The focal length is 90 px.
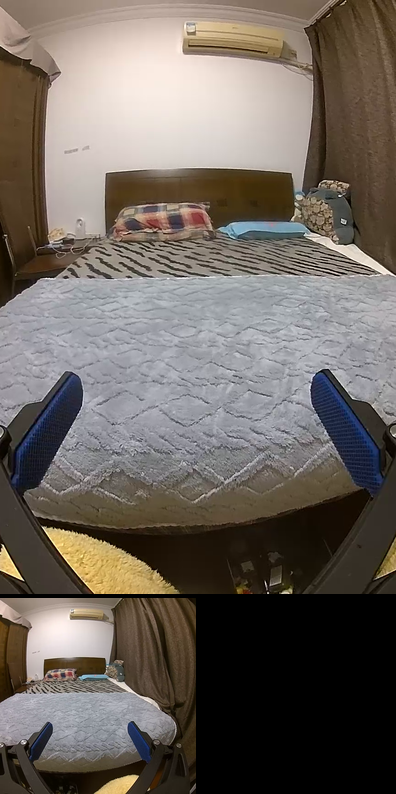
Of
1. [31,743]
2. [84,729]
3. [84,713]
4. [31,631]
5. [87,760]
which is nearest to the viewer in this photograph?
[31,743]

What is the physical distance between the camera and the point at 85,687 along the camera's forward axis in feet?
4.152

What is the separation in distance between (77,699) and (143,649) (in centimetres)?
106.2

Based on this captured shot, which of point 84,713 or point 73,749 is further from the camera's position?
point 84,713

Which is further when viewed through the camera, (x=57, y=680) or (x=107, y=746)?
(x=57, y=680)

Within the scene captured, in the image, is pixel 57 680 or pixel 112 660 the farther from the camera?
pixel 112 660

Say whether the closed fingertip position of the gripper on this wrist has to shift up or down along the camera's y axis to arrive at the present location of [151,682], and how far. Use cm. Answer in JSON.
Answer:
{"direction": "up", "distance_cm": 19.7}

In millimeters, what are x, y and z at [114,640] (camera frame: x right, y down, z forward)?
(426, -1320, 1922)

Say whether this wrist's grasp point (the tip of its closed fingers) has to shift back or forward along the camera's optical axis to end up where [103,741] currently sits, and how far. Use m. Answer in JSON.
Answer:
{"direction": "forward", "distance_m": 0.231}

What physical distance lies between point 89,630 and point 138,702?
6.630ft

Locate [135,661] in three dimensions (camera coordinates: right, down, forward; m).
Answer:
(0.540, -0.482, 1.173)

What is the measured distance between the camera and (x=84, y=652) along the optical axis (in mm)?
1994

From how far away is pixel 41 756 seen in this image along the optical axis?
0.273m

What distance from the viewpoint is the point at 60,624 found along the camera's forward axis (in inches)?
63.90

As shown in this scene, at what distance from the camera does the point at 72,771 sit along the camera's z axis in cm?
32.0

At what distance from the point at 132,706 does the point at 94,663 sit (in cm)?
164.0

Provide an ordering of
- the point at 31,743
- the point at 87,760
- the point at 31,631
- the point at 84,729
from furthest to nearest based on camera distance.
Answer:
the point at 31,631 → the point at 84,729 → the point at 87,760 → the point at 31,743

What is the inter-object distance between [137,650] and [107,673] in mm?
1073

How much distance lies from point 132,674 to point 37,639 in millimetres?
2268

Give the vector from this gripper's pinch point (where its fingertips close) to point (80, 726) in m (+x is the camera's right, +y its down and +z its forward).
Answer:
(-0.072, 0.111, 0.305)

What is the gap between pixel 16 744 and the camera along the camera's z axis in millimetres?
256

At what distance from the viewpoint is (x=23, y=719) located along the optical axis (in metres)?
0.411

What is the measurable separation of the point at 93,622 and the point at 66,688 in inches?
73.04

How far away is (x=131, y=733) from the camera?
11.0 centimetres

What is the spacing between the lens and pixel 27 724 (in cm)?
38.8

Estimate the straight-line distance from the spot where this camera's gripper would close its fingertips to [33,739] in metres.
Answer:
0.080

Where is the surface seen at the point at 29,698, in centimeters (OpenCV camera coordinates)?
(-65.5, 2.4, 72.4)
